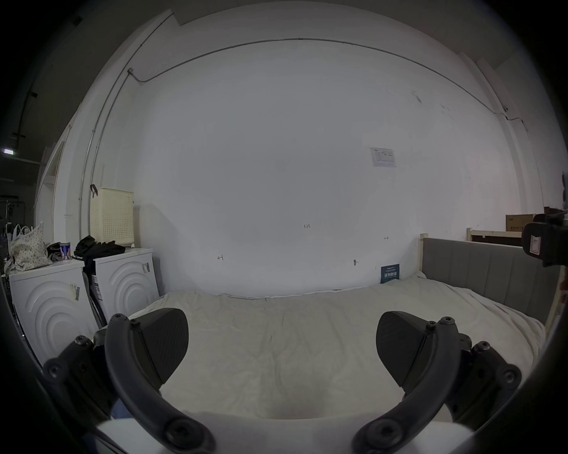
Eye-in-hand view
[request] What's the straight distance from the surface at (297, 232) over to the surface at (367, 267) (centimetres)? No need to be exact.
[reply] Best guess: 58 centimetres.
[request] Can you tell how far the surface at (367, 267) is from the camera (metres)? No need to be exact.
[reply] It's about 1.12 metres away.
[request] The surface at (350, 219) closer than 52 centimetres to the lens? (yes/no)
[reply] No
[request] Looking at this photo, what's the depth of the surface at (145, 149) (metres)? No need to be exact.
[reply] 1.19 metres, roughly.
